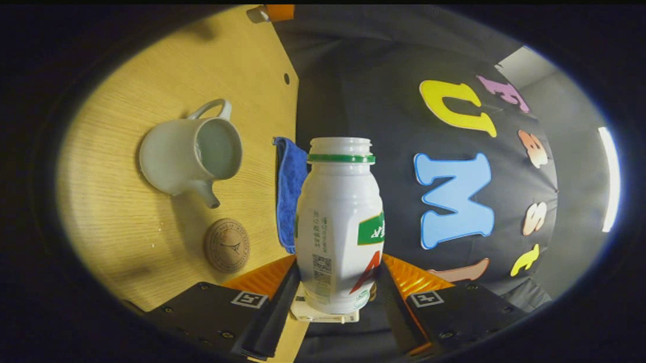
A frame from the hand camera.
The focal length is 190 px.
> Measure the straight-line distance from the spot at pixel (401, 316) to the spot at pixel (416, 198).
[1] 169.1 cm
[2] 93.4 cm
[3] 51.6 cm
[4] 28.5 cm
3
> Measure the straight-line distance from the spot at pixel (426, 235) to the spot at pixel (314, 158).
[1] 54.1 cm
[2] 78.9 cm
1
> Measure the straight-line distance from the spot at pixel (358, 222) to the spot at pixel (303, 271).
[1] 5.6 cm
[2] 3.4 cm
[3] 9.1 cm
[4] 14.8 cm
1
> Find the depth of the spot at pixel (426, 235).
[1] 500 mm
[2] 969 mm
1
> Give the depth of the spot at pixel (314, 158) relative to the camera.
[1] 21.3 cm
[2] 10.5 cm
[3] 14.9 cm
2
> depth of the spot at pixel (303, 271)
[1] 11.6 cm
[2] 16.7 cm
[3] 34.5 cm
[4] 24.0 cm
1
